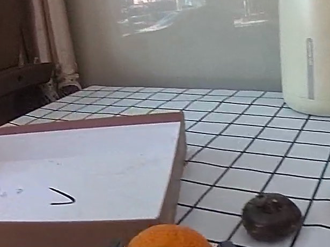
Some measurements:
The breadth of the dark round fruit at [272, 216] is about 1.7 inches.
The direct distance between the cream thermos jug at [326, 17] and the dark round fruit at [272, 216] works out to 11.7 inches.
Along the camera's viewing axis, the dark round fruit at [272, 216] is 10.6 inches out.
